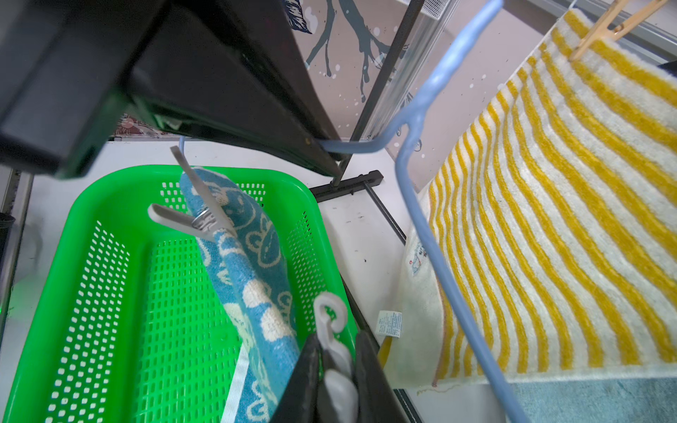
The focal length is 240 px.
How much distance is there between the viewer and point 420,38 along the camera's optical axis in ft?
1.95

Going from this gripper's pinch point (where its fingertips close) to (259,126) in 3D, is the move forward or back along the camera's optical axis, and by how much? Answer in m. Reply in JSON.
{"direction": "back", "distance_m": 0.021}

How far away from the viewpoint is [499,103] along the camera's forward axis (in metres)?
0.33

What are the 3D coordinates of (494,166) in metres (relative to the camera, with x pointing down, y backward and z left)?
(-0.044, -0.267, -0.178)

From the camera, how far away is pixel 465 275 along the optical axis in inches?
10.55

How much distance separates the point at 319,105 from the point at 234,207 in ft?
0.48

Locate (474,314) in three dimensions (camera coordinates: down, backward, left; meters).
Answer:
(0.104, -0.250, -0.145)

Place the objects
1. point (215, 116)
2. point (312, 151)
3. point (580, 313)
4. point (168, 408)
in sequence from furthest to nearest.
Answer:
1. point (168, 408)
2. point (580, 313)
3. point (312, 151)
4. point (215, 116)

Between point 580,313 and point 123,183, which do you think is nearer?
point 580,313

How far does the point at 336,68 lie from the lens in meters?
0.58

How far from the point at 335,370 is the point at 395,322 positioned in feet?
0.95

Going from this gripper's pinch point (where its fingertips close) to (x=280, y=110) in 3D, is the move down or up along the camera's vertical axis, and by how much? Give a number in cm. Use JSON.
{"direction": "up", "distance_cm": 8.1}

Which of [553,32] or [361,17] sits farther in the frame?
[361,17]

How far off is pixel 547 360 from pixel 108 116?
0.846 feet

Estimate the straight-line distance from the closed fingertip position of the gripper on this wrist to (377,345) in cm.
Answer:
30.2

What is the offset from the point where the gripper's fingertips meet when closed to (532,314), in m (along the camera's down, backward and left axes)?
(0.030, -0.099, -0.160)

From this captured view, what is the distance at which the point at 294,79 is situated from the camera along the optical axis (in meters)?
0.08

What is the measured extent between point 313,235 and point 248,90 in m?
0.28

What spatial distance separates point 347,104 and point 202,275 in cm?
54.7

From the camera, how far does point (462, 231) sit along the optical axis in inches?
11.27

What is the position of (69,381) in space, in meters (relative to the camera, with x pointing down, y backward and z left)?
(0.129, -0.190, 0.214)

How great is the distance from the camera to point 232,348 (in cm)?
29.7

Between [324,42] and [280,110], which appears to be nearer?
[280,110]

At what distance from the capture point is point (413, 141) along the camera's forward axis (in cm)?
7.8

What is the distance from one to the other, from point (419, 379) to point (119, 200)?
1.264 feet

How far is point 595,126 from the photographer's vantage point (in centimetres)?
17.6

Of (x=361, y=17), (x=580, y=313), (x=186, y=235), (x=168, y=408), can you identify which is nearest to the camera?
(x=580, y=313)
